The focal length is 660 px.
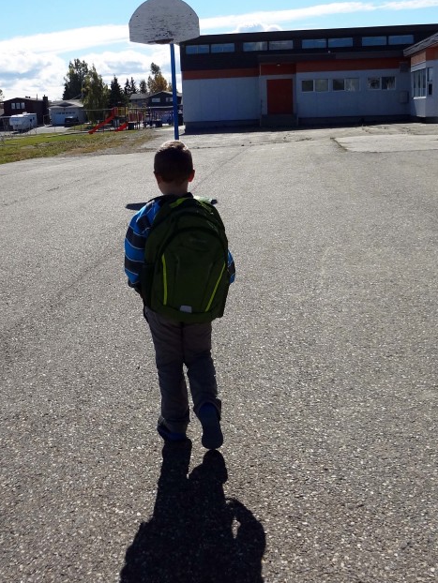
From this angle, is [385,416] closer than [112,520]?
No

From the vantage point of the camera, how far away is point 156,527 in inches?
113

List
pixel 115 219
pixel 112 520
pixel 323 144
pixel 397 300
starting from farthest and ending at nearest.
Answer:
pixel 323 144 > pixel 115 219 > pixel 397 300 > pixel 112 520

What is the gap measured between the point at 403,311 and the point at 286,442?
226cm

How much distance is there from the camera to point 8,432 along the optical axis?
369 centimetres

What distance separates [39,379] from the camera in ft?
14.3

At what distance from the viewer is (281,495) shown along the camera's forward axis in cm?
304

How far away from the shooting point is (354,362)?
4.38 meters

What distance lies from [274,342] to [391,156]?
41.3ft

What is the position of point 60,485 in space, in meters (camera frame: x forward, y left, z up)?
(3.17, 0.74, -0.90)

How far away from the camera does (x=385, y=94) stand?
36.4m

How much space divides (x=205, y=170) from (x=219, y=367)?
40.3 ft

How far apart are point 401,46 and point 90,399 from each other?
42.4m

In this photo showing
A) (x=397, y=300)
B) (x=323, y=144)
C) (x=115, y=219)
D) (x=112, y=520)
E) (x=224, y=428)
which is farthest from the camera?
(x=323, y=144)

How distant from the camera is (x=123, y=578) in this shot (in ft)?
8.46

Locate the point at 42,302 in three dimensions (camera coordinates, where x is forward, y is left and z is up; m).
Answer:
(5.99, 1.60, -0.09)

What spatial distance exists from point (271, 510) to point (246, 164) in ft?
48.1

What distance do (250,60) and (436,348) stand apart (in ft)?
119

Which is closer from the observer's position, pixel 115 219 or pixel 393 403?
pixel 393 403

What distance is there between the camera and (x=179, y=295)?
318cm

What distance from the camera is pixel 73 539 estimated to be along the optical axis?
2.80 metres

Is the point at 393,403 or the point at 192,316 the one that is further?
the point at 393,403

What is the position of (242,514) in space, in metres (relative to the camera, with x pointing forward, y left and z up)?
(2.93, -0.10, -0.94)
